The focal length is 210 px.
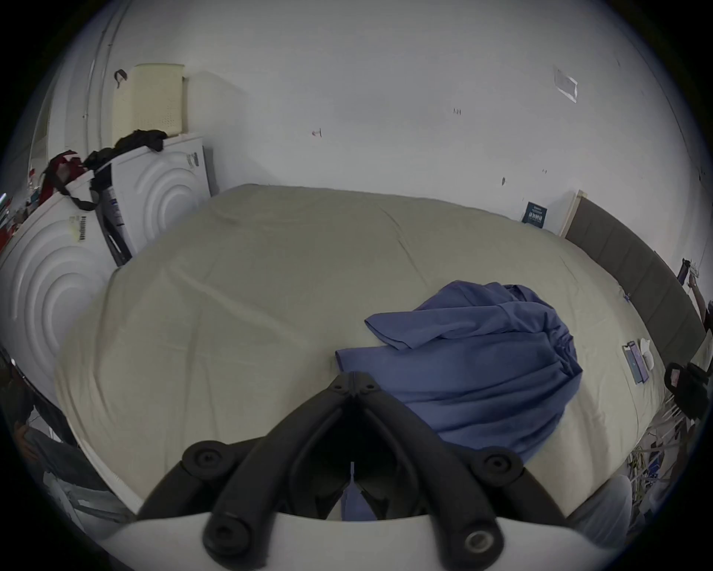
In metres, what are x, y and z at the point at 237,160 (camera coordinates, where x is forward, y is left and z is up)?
(0.894, 0.654, 0.688)

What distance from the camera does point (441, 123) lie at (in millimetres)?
731

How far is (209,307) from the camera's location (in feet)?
1.004

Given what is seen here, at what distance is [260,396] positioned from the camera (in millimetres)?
214

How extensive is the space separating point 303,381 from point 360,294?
177 millimetres

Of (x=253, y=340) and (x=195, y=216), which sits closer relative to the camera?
(x=253, y=340)

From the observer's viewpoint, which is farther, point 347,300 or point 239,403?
point 347,300

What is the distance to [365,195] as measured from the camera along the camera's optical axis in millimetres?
825

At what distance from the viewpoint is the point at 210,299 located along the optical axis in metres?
0.320

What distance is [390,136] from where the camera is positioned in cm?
80.4

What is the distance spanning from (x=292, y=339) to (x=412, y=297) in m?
0.213

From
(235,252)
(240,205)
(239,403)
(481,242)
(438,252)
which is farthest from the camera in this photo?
(240,205)

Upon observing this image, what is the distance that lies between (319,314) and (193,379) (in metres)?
0.214

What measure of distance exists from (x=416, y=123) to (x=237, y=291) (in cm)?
98.4

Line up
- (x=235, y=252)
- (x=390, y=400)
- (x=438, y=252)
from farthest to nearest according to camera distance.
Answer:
(x=438, y=252) > (x=235, y=252) > (x=390, y=400)

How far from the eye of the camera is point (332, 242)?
489mm

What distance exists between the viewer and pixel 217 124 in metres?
0.748

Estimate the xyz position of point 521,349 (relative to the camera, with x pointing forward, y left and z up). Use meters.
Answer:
(0.238, -0.242, -0.093)

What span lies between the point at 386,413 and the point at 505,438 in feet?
0.721

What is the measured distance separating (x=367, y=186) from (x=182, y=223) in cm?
83.3

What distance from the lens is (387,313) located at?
0.312 metres

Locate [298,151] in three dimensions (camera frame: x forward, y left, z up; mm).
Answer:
(875, 289, 662)

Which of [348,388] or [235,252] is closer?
[348,388]
